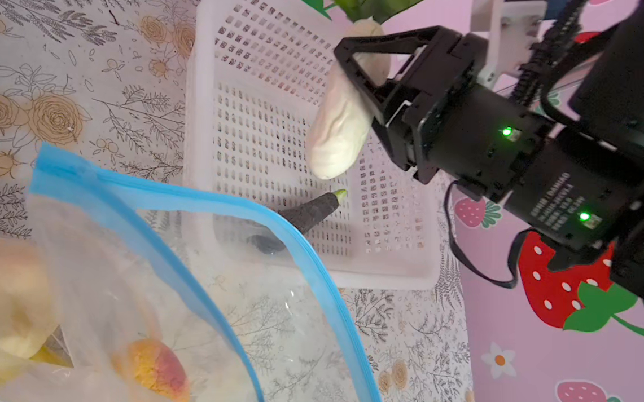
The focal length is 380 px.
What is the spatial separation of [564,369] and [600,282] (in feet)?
0.502

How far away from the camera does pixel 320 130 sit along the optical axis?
32.2 cm

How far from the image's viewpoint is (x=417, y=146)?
27.5 cm

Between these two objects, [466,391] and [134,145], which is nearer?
[134,145]

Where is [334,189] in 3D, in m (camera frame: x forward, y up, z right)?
(0.547, 0.014, 0.013)

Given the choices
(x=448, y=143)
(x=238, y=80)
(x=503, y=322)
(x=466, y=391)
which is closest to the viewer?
(x=448, y=143)

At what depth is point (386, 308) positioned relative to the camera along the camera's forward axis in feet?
1.928

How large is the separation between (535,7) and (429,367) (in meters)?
0.521

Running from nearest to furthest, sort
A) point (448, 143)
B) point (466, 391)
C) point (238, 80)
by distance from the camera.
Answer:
1. point (448, 143)
2. point (238, 80)
3. point (466, 391)

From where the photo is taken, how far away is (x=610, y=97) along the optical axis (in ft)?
0.710

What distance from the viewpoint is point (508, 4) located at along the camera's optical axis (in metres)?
0.294

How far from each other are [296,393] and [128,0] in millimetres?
431

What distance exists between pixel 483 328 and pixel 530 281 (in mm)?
126

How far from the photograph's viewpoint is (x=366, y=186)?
0.567m

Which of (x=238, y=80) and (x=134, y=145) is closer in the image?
(x=134, y=145)

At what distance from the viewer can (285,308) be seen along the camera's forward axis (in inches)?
17.20

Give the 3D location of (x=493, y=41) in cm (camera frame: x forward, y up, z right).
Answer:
(30.6, 10.9, 12.2)

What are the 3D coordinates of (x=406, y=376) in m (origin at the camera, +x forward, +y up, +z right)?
(0.589, -0.250, 0.122)

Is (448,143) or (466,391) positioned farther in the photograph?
(466,391)

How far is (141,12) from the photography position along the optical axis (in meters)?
0.372

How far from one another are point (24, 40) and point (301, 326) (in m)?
0.381

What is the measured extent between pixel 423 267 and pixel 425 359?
21.7 centimetres

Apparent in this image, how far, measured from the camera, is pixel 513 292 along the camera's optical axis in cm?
79.7
